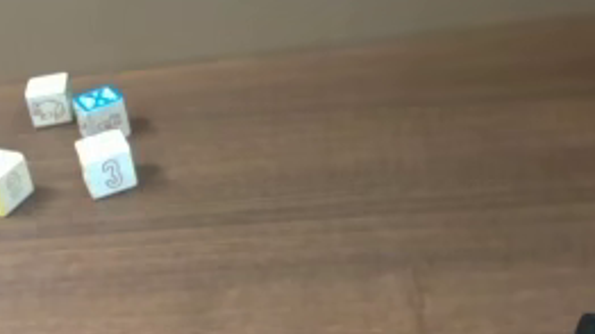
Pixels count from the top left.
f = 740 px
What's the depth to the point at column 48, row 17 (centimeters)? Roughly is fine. about 60 centimeters
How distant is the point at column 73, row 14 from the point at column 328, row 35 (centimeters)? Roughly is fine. about 22 centimeters
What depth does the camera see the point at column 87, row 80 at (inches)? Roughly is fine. about 24 inches
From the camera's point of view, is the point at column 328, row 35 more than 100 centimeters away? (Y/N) N
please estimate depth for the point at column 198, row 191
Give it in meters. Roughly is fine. about 0.46 meters
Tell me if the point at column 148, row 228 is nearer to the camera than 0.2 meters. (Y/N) N
